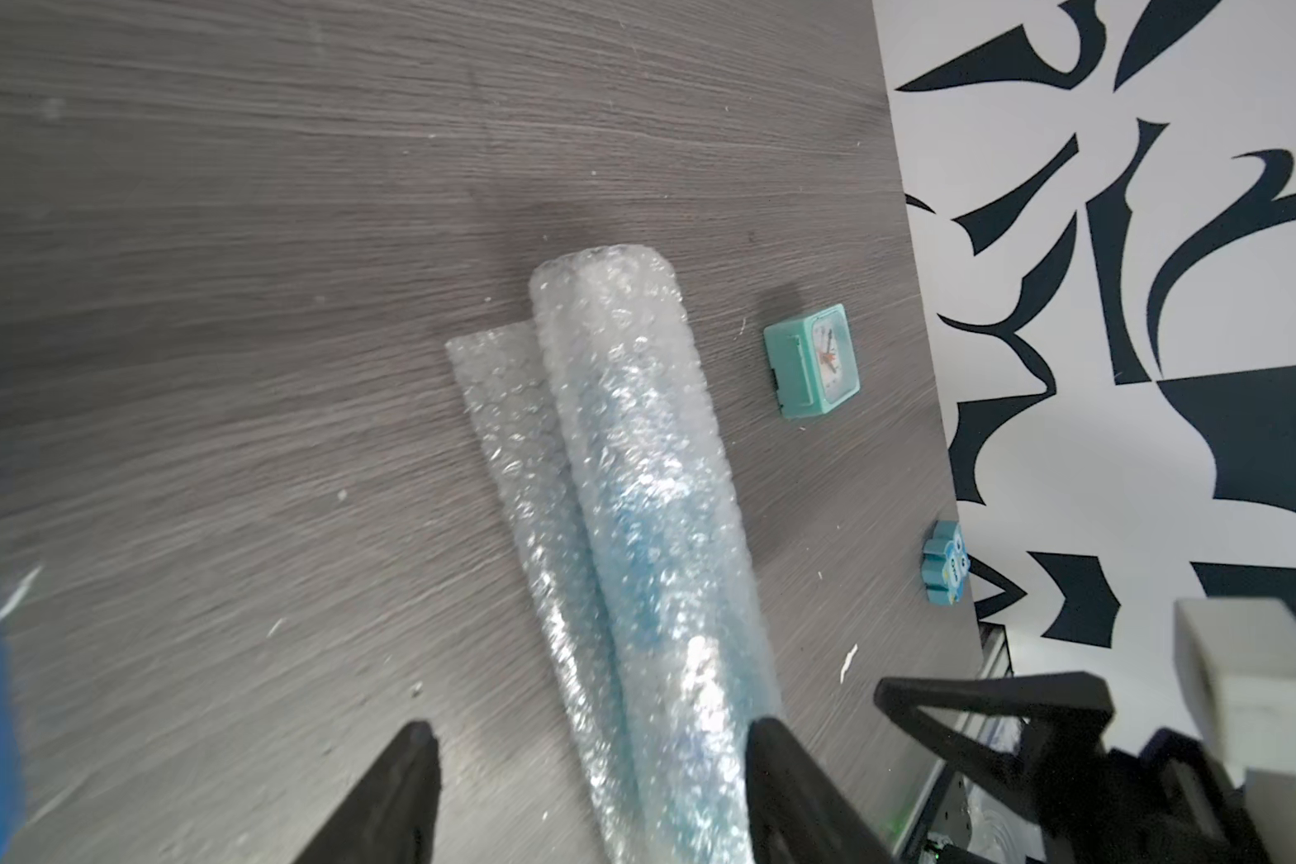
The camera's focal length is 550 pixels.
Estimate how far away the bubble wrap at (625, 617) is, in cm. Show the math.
Physical span ≈ 9.0 cm
Endpoints: (548, 642), (753, 577)
Apparent span = √((753 - 548)² + (642 - 577)²) = 215 px
Distance = focal length × physical span / apparent span = 550 × 9.0 / 215 = 23.0 cm
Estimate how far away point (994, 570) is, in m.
0.64
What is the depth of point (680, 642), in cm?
21.3
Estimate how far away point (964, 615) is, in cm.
59.3
